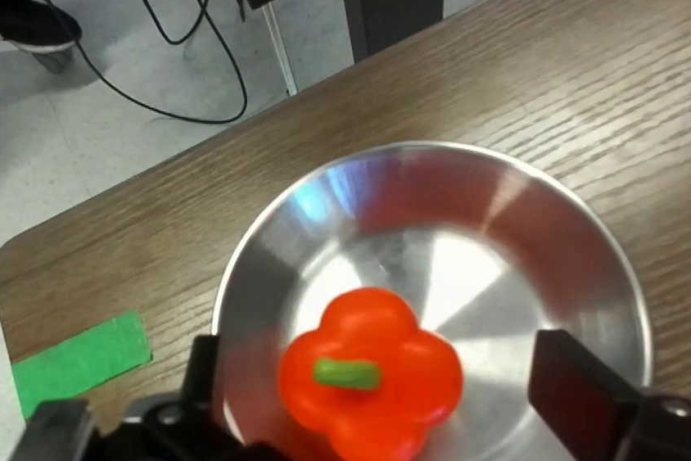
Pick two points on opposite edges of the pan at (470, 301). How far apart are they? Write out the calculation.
Real size ≈ 13.6 cm
Edges: (214, 313), (648, 323)
Apparent size = √((648 − 214)² + (323 − 313)²) = 434 px
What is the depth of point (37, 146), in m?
1.050
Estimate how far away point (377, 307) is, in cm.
16.7
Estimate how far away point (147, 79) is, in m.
1.031
